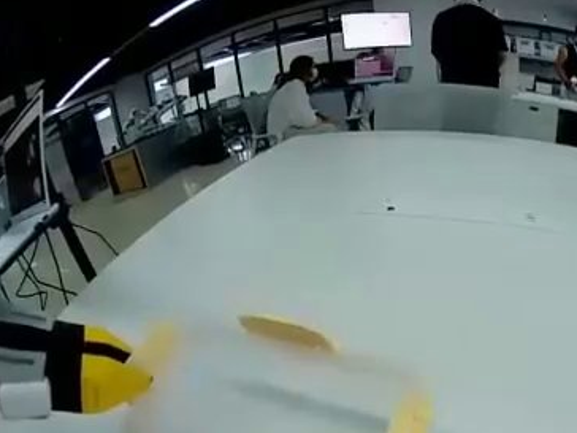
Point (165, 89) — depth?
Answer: 5.26 metres
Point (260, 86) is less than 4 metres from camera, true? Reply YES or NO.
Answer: NO
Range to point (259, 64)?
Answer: 4.83 metres
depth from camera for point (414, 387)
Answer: 0.20 metres
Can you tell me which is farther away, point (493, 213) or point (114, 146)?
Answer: point (114, 146)
